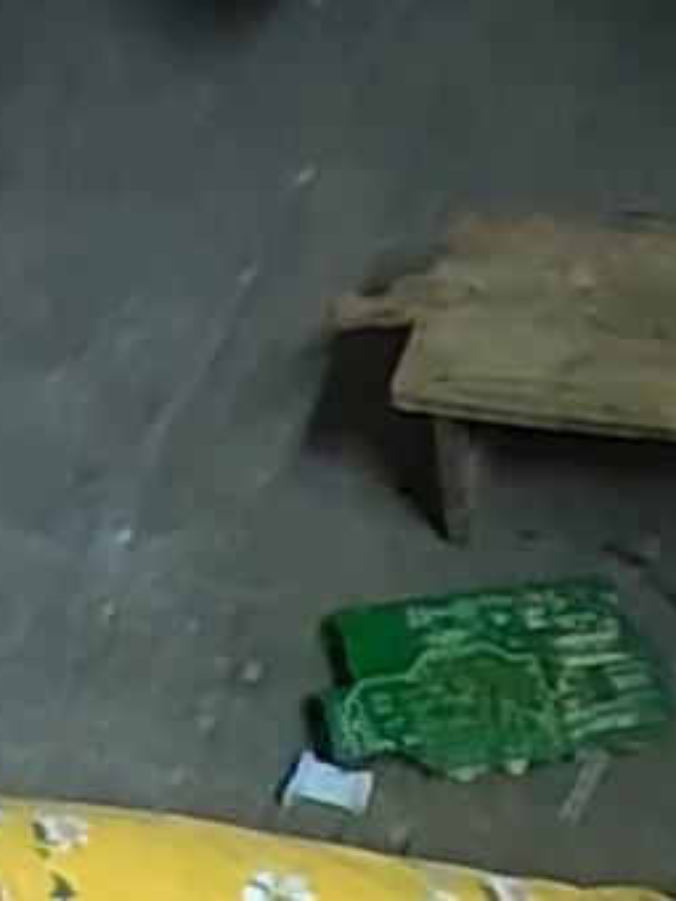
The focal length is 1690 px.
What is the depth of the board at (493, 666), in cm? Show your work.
Edges: (318, 710), (664, 664)
Real size: about 20.1 cm
Size in pixels = sqrt((664 - 318)^2 + (710 - 664)^2) = 349 px
Distance = focal length * real size / size in pixels = 1690 * 20.1 / 349 = 97.3 cm
